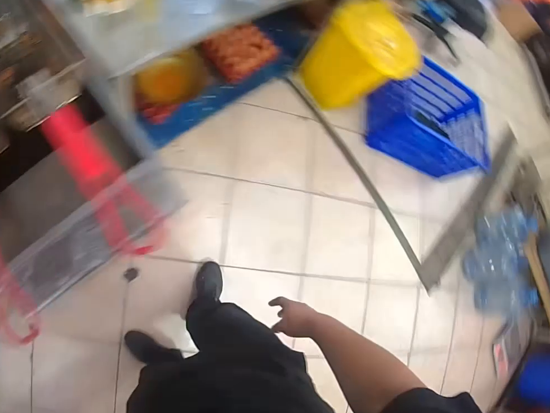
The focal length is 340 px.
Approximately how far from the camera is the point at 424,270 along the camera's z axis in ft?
6.337

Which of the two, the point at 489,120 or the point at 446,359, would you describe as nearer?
the point at 446,359

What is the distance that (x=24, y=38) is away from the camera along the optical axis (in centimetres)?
51.5

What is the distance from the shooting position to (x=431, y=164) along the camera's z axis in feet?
6.465

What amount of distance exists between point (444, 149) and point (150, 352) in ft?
6.263

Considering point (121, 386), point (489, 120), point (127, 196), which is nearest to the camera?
point (127, 196)

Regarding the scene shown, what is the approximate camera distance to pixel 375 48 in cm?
137.7

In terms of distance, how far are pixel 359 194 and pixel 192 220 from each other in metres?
0.878

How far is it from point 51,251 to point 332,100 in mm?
1414

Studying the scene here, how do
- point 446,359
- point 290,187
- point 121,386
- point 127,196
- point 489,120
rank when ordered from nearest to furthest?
1. point 127,196
2. point 121,386
3. point 290,187
4. point 446,359
5. point 489,120

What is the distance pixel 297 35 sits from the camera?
5.149 feet

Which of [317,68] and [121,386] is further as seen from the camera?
[317,68]

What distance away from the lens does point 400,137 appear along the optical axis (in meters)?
1.895

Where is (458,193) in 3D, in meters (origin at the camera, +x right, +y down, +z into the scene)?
(1.296, -0.105, 2.144)

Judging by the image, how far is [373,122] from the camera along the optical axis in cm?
190.0

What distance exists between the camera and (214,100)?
59.78 inches

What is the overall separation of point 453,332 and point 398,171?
1100mm

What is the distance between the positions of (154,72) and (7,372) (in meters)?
1.520

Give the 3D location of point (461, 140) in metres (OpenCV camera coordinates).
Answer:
(1.203, -0.421, 1.920)

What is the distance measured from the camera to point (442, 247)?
200.6cm

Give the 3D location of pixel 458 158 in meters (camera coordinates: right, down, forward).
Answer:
(1.179, -0.308, 1.935)

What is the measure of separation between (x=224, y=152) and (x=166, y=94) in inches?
14.94

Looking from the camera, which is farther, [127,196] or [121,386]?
[121,386]
